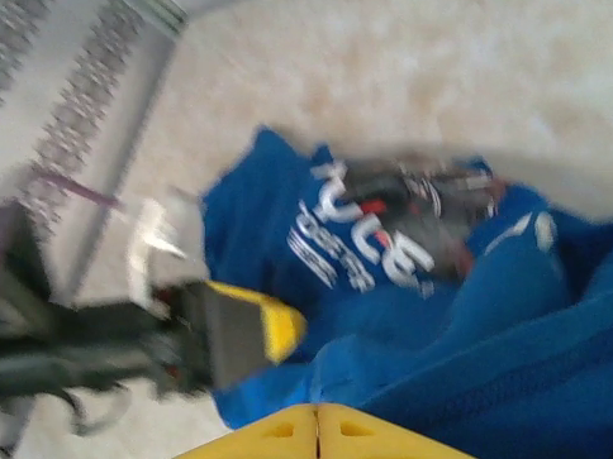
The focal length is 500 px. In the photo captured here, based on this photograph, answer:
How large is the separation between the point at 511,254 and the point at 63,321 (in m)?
0.261

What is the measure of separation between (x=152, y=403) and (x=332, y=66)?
40.6 centimetres

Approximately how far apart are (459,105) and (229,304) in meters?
0.260

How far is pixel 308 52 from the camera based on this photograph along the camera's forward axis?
57.8 cm

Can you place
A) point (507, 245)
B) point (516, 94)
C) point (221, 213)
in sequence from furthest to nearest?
point (221, 213), point (516, 94), point (507, 245)

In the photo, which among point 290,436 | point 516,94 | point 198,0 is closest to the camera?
point 290,436

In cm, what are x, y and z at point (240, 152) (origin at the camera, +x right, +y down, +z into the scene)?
(-7.8, -9.0, 58.8)

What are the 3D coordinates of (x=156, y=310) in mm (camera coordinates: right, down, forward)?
(-92, 50, 306)

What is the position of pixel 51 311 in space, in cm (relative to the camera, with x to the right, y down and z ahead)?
(-15.1, 4.9, 29.3)

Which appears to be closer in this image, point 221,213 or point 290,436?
point 290,436

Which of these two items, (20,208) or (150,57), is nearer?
(20,208)

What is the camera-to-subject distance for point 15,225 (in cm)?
27.2

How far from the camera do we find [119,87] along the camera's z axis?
0.820 m

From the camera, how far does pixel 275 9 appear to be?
2.168 feet

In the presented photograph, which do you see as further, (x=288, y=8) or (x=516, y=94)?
(x=288, y=8)

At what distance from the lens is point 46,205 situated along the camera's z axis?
2.433 feet

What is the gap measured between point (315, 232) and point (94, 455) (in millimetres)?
396

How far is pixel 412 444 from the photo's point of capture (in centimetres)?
7.2

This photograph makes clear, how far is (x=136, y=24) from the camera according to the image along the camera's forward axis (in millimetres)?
836

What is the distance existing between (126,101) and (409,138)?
0.568 metres

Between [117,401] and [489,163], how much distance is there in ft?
1.506

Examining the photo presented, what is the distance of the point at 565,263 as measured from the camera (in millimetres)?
284

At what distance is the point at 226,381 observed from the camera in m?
0.290
